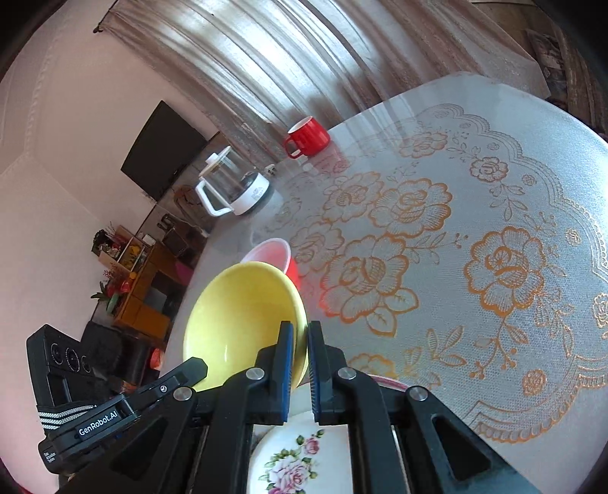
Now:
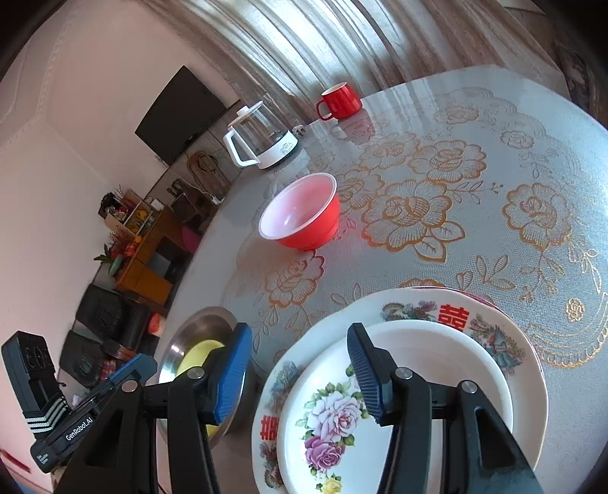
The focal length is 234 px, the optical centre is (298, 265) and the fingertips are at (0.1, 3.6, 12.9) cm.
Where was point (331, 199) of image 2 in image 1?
[286, 266]
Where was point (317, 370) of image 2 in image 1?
[271, 440]
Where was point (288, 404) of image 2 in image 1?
[251, 464]
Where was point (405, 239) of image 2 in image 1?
[358, 310]
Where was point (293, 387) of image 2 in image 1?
[254, 451]
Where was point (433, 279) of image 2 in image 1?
[381, 355]
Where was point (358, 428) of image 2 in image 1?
[307, 485]
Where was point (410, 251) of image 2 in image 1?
[362, 323]
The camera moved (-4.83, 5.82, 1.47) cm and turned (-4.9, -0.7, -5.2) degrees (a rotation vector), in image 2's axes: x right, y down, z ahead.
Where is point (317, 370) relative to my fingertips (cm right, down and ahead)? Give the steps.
In image 1: (271, 440)
Lens distortion: too large to triangulate
Depth by eye: about 15.6 cm
Right of the camera: about 1.4 cm
Down from the camera: about 7.6 cm
From the fingertips = (right, down, depth) - fingertips = (1.4, 7.6, 15.6) - (0.1, 3.6, 12.9) = (1.3, 4.0, 2.7) cm
Would the fingertips close on that exact spot? no
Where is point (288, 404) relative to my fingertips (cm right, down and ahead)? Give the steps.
In image 1: (251, 464)
Lens distortion: too large to triangulate
Depth by eye: about 14.8 cm
Right of the camera: about -0.7 cm
Down from the camera: about 10.1 cm
From the fingertips = (right, down, depth) - fingertips = (-0.7, 10.1, 14.8) - (0.1, 3.6, 12.9) = (-0.8, 6.5, 1.9) cm
Would the fingertips close on that exact spot? no
